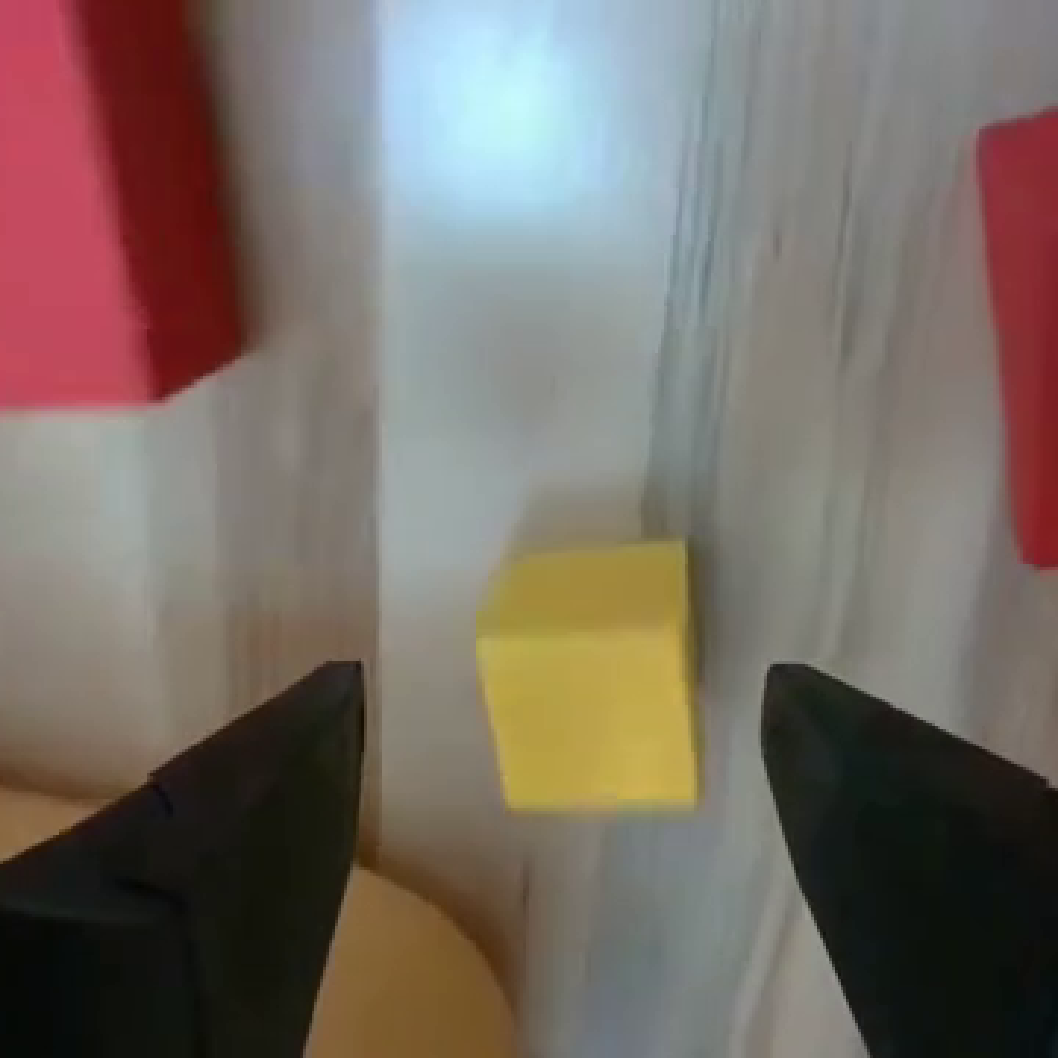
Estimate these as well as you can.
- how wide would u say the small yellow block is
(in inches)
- Maybe 1.2 inches.
